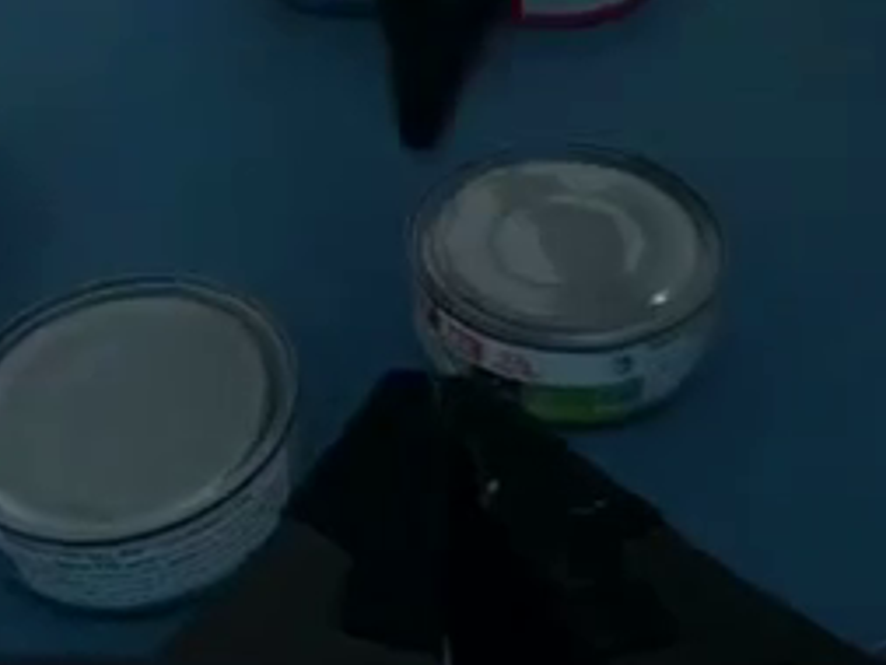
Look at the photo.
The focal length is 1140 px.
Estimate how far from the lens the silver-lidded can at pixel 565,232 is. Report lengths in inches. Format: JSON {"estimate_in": 11.7}
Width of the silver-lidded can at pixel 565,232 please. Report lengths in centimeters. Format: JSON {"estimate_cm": 7.6}
